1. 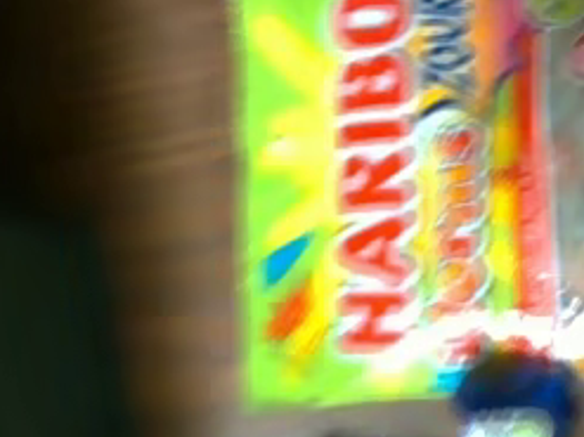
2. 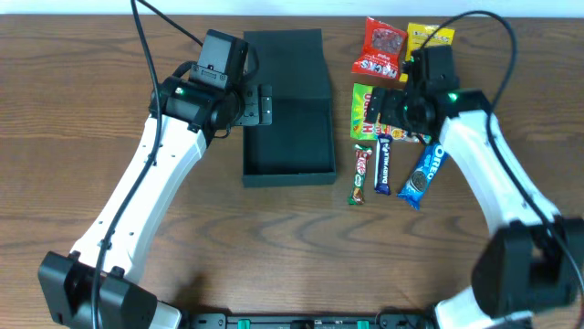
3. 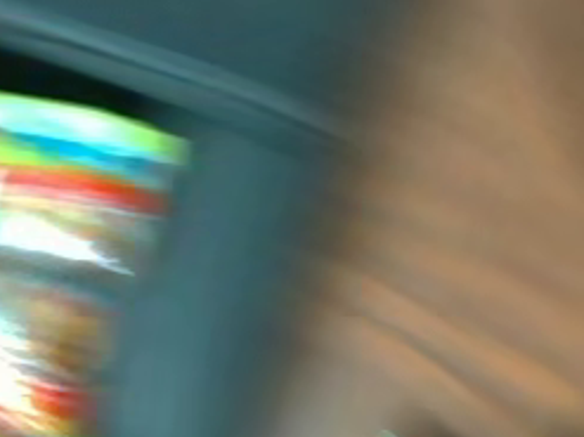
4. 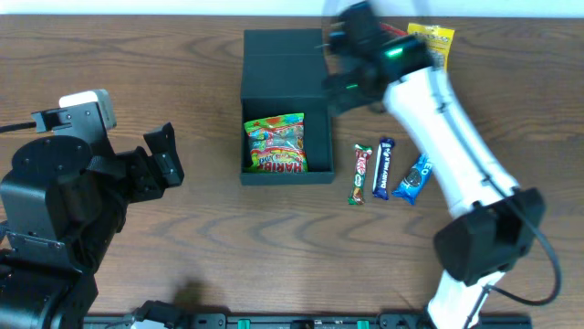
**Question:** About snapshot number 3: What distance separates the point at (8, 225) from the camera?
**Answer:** 26.1 cm

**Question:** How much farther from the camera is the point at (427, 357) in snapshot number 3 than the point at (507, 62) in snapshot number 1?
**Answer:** 7.0 cm

